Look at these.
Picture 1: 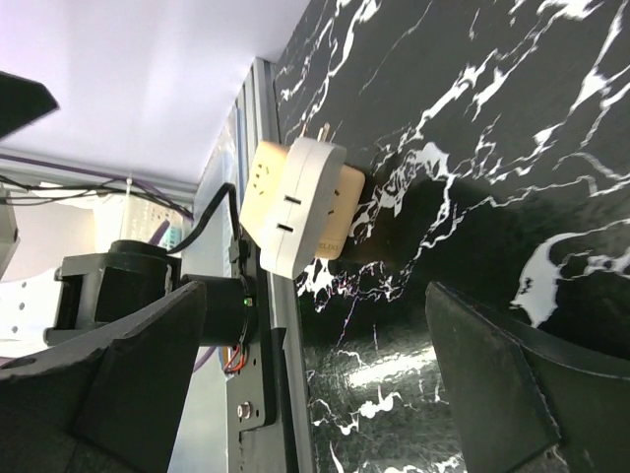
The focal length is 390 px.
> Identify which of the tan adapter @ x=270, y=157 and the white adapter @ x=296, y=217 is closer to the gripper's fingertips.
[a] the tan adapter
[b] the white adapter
[b]
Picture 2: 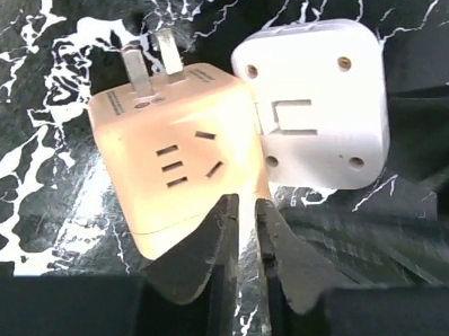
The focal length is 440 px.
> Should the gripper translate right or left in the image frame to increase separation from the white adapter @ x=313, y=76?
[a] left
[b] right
[a]
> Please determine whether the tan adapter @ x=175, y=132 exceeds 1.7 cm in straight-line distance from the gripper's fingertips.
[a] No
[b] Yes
[b]
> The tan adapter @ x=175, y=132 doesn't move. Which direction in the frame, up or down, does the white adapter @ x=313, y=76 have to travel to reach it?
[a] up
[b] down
[b]
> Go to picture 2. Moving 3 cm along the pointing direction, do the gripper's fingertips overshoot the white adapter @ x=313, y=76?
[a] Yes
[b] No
[b]
